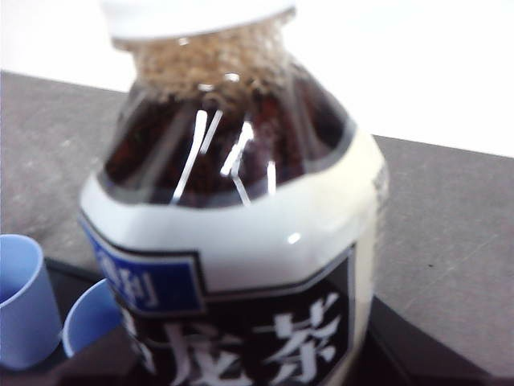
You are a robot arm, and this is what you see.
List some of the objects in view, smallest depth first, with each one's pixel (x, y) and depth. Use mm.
1. blue cup: [96, 312], 284 mm
2. blue cup: [30, 324], 296 mm

